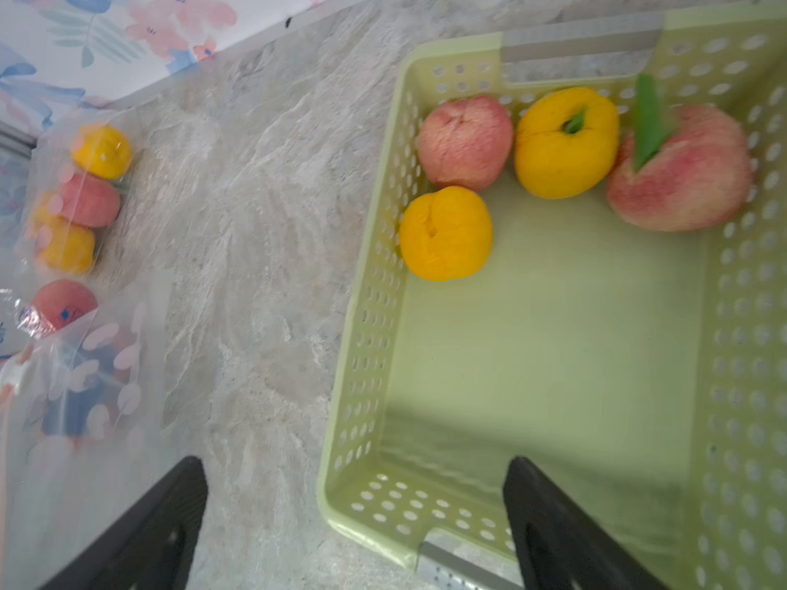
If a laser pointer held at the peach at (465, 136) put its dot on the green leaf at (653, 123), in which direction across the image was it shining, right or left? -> Right
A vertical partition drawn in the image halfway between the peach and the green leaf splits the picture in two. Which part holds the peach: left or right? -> Left
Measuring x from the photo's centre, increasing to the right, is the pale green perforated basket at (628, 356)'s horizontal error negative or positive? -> Positive
